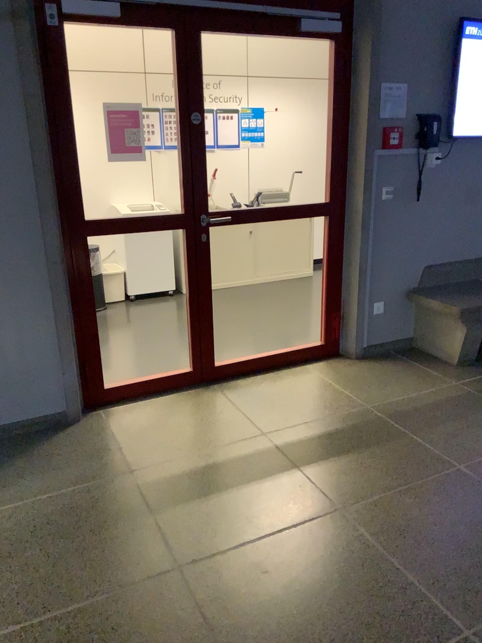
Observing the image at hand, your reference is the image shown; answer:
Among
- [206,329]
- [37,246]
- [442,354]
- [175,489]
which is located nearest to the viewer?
[175,489]

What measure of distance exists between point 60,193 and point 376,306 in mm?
2247

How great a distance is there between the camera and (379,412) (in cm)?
305

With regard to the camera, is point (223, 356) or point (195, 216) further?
point (223, 356)

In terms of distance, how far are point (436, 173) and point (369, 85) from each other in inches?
33.4

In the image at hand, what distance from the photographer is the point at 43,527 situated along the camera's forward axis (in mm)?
2156

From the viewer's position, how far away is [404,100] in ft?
11.3

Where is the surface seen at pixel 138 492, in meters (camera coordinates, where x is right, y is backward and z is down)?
(-0.45, -2.37, 0.79)

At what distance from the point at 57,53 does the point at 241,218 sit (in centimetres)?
132

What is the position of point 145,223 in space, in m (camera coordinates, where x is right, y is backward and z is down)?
(-0.54, -3.02, -0.52)

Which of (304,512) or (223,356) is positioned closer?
(304,512)

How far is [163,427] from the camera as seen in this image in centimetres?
292

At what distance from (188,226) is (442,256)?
198 centimetres

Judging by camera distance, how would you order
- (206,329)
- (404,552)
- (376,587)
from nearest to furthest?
(376,587) < (404,552) < (206,329)

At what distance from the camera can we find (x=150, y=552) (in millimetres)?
2020

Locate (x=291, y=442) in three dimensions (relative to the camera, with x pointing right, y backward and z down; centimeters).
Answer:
(27, -276, 66)

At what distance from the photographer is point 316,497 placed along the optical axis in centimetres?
232

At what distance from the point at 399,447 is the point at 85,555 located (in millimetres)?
1564

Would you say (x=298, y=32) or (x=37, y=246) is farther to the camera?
(x=298, y=32)

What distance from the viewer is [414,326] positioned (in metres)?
3.92

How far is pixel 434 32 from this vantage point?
11.0ft

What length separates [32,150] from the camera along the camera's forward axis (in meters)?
2.60

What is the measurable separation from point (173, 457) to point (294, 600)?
39.9 inches
